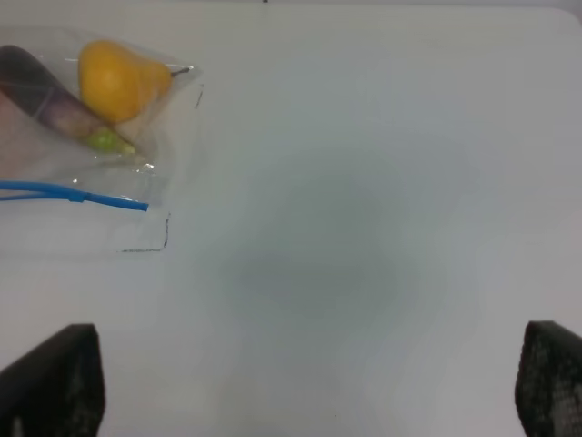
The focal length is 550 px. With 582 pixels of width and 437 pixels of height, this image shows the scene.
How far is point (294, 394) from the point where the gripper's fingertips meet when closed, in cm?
27.9

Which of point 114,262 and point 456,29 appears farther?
point 456,29

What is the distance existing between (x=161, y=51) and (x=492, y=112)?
0.368 meters

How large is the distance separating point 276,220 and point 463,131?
205 mm

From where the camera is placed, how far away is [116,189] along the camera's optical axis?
51.7 cm

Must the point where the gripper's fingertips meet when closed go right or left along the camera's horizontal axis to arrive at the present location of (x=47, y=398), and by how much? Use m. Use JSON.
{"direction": "left", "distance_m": 0.047}

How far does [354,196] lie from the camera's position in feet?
1.611

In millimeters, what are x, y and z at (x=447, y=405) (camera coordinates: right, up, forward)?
(107, -123, 373)

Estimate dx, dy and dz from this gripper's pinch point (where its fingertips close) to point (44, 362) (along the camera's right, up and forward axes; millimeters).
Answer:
(-48, 6, -22)

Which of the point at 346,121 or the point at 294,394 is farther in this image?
the point at 346,121

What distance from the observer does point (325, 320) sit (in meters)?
0.416

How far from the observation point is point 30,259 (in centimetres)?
47.4

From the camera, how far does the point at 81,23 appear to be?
67.2 cm

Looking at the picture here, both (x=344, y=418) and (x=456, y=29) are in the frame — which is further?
(x=456, y=29)

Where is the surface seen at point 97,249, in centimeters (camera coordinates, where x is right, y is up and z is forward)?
(-16.5, -2.4, 47.5)

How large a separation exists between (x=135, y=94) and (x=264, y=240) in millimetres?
185

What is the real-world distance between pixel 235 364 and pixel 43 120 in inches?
11.89

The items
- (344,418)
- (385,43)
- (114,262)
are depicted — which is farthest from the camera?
(385,43)

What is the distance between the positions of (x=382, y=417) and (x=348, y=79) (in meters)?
0.360

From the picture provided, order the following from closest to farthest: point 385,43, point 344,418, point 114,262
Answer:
1. point 344,418
2. point 114,262
3. point 385,43

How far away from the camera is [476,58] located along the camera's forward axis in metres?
0.599

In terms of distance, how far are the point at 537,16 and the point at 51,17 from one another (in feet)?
1.900

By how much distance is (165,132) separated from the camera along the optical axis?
558 millimetres

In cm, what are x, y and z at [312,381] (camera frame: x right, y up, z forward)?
(1.7, -11.2, 38.9)

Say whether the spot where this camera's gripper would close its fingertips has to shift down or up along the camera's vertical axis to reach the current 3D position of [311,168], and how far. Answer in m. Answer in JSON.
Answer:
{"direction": "up", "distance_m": 0.081}

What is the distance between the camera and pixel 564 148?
0.510m

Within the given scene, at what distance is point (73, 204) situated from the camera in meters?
0.510
